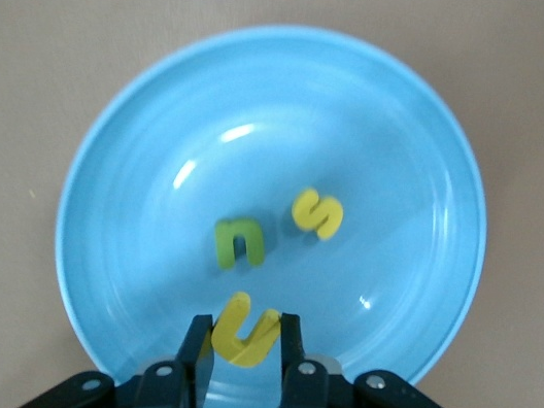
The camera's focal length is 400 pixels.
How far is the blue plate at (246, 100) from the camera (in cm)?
18.0
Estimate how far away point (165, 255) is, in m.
0.191
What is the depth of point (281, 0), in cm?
18.6
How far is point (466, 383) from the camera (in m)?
0.233
